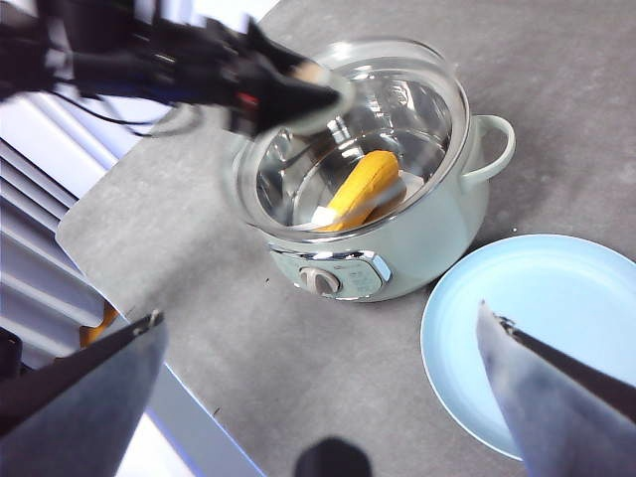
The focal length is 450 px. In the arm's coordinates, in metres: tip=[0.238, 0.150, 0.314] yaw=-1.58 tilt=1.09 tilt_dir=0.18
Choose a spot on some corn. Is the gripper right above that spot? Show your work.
Corn: at (363, 188)
Going straight down, the gripper lands: below the image
Offset right in the image ~ -0.030 m
Offset up in the image ~ 0.268 m
Image right, in the arm's axes = (cos(yaw), sin(yaw)) = (cos(-1.58), sin(-1.58)) = (-0.009, -1.000)
Image up, in the arm's axes = (-sin(yaw), cos(yaw)) = (1.000, -0.009)
Move = offset right * image right + offset up * image up = -0.030 * (-0.009, -1.000) + 0.268 * (1.000, -0.009) = (0.268, 0.028) m
New position = tip + move = (0.238, 0.150) + (0.268, 0.028) = (0.506, 0.178) m
Distance to move = sqrt(0.268**2 + 0.028**2) = 0.269 m
Lined up (within 0.02 m)? 0.269 >= 0.02, so no
